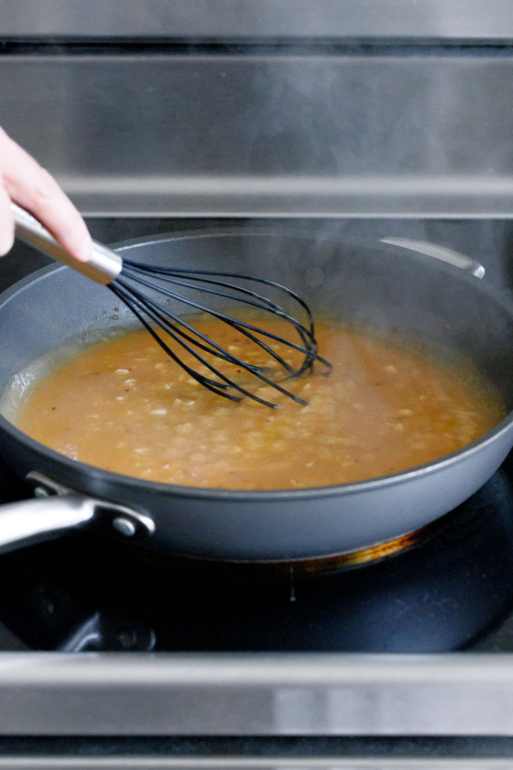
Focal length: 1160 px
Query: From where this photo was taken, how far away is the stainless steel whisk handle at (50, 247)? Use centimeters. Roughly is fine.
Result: approx. 55 cm
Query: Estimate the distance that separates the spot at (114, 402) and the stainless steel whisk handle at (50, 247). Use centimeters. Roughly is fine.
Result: approx. 14 cm
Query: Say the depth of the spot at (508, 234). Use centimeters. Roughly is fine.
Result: approx. 75 cm
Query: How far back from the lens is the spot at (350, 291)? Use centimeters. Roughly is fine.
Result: approx. 73 cm
